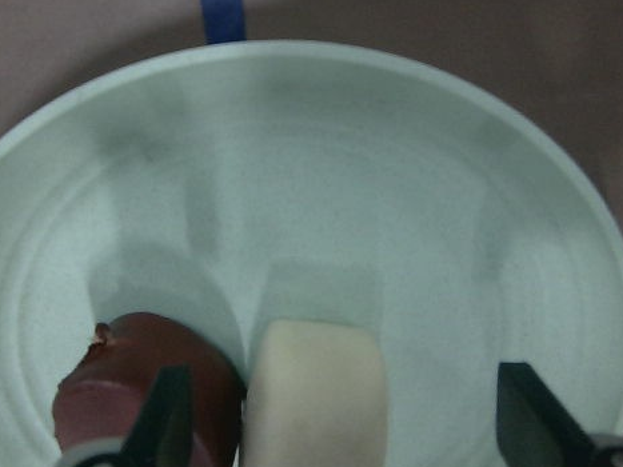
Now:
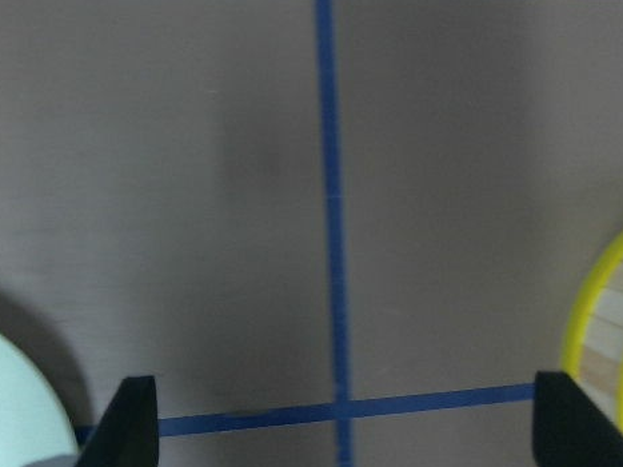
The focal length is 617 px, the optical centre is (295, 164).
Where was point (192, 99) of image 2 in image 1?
out of view
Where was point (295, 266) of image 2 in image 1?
out of view
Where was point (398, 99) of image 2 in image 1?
out of view
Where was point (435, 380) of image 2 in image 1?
out of view
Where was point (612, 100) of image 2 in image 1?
out of view
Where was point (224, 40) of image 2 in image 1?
out of view
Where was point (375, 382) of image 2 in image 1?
out of view
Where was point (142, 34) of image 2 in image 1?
out of view
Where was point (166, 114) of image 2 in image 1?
out of view
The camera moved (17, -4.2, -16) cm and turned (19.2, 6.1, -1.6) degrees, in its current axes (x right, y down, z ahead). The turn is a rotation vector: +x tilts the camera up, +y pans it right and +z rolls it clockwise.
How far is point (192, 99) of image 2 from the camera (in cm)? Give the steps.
Same point in image 1: out of view, so can't triangulate
Depth by eye: about 33.3 cm
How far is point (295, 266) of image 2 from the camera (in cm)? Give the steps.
Same point in image 1: out of view, so can't triangulate
Depth by eye: about 34.5 cm
